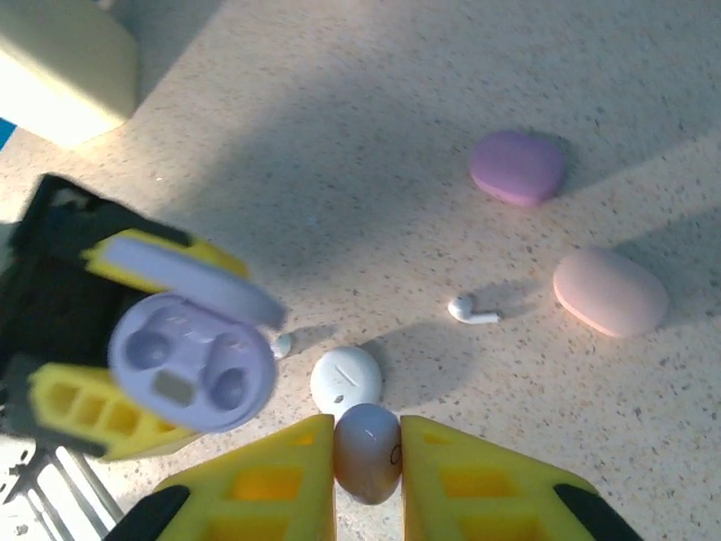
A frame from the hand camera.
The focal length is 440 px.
Weighing the bench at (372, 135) against the stem for camera distance, the nearer is the stem.
Measured point to point, the pink case at (611, 293) and the bench are 8.3 in apart.
The real-world width of the closed purple case at (518, 168) is close to 2.3 in.
Relative to the camera, the white round case at (346, 382) sits at a depth of 11.4 in.
